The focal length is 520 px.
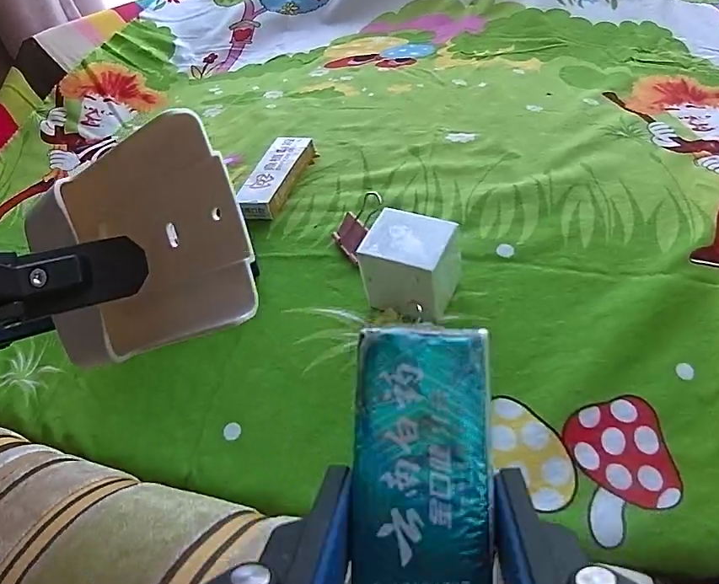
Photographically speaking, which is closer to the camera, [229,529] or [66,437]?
[229,529]

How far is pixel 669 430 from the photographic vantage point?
0.200m

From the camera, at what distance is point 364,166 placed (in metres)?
0.365

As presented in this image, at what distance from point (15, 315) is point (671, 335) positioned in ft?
0.904

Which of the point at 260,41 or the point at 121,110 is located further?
the point at 260,41

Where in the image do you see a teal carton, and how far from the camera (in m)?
(423, 479), 0.101 m

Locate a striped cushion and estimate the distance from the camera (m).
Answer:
[82, 538], 0.156 m

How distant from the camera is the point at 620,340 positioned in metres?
0.234

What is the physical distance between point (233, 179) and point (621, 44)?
1.309 ft

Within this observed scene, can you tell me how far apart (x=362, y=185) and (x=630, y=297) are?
188mm

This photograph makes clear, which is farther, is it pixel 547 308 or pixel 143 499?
pixel 547 308

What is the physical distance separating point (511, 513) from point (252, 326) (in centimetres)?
21.8

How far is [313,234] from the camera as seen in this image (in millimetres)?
327

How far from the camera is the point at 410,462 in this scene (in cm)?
10.3

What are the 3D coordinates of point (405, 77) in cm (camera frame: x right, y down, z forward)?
(3.8, -20.1, 45.5)

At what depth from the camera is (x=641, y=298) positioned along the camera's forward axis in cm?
24.6

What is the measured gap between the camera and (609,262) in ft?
0.883

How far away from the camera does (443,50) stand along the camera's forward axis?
485 mm

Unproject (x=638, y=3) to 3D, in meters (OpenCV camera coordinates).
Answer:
(0.303, -0.343, 0.466)
